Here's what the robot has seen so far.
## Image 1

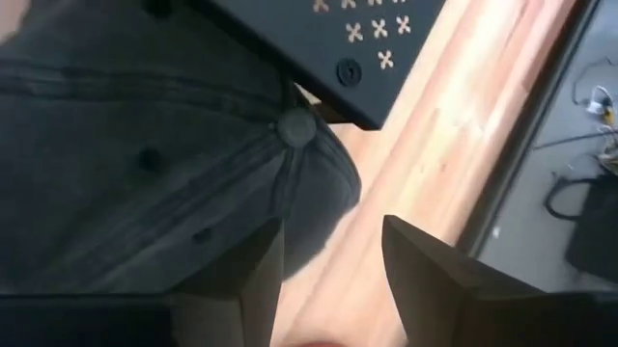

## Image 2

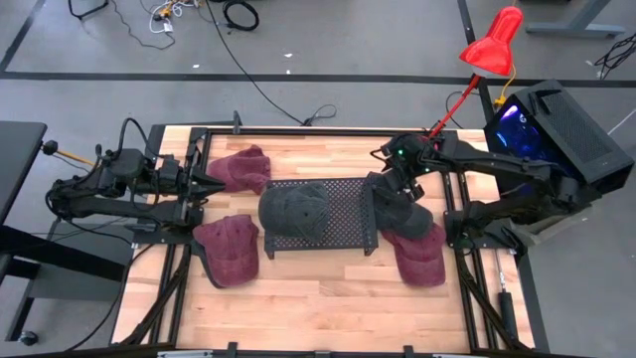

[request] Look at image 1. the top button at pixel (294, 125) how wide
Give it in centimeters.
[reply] 1.6cm
